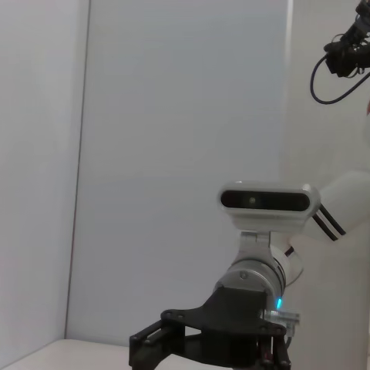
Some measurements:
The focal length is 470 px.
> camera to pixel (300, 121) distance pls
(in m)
Looks like 1.499 meters.
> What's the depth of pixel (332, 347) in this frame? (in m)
Maybe 1.577 meters.
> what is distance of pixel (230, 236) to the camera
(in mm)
Its depth is about 827 millimeters.
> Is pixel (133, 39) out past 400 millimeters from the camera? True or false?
True
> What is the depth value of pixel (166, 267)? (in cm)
That's 85.1 centimeters.
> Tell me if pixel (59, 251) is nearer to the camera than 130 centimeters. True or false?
True
